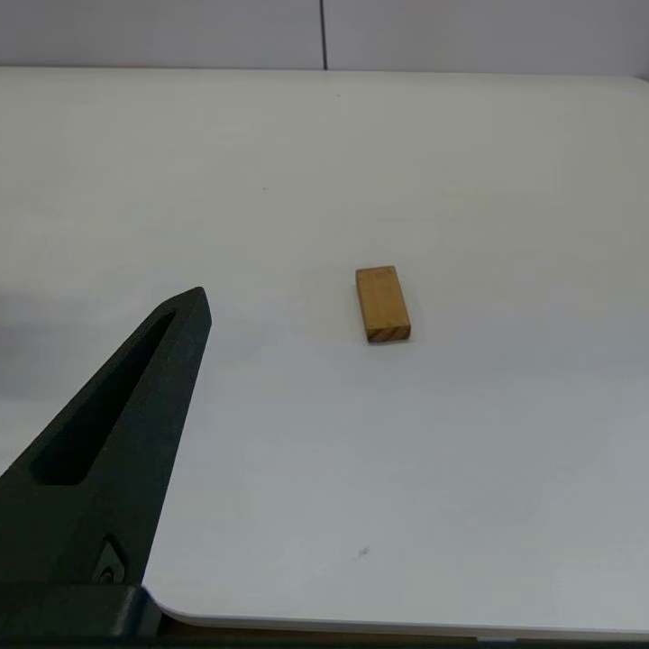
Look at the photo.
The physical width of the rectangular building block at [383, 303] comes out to 30 mm.
